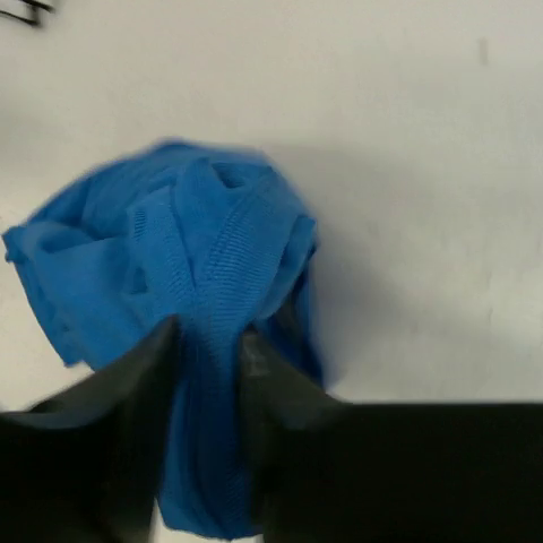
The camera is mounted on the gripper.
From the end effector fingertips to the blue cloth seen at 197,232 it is 4 cm.
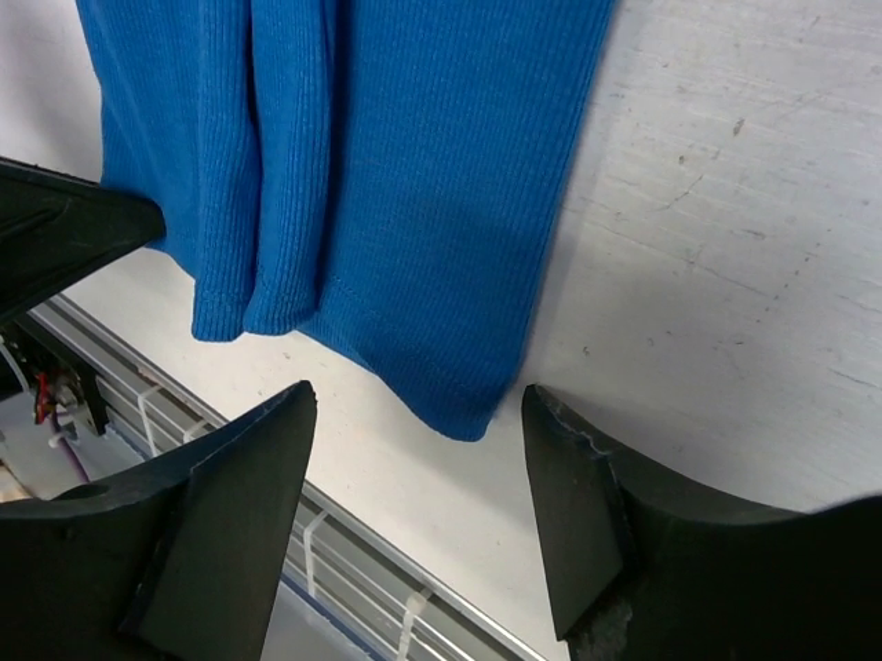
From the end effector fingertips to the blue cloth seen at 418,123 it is 7 cm.
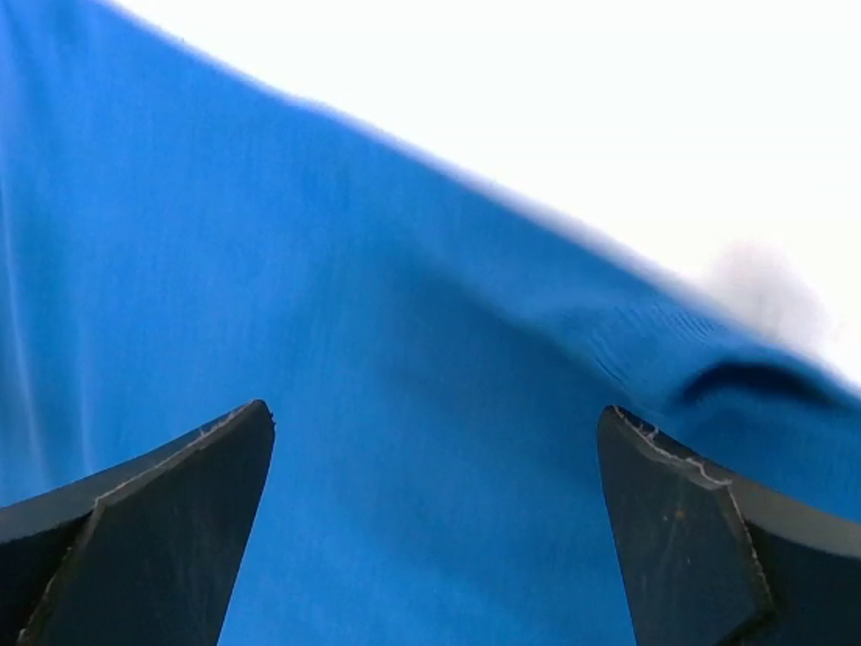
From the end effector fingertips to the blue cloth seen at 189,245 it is 14 cm.
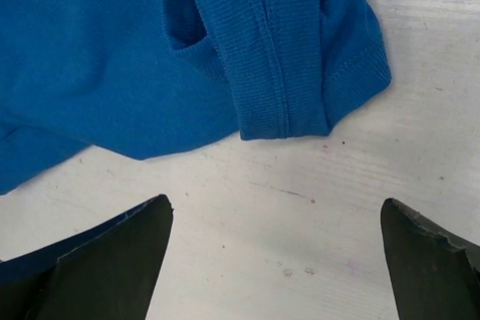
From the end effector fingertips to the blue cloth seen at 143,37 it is 15 cm.
